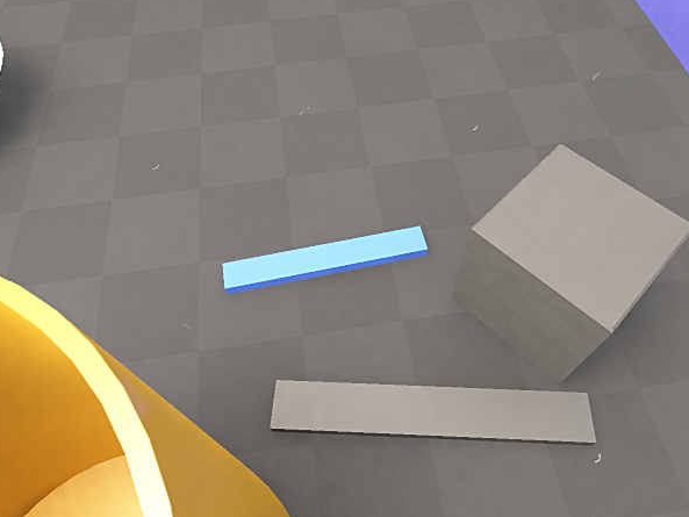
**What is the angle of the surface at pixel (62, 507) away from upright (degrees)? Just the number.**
90

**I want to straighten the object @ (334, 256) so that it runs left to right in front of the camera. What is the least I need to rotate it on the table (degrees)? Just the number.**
11

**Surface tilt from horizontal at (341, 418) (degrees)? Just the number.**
0

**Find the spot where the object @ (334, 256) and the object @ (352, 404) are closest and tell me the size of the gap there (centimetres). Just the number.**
4.9

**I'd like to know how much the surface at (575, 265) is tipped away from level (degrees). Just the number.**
0

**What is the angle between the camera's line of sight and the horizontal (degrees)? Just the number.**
60

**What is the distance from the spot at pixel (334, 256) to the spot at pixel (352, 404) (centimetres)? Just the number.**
7.3

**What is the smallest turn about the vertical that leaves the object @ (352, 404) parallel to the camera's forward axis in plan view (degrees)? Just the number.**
82

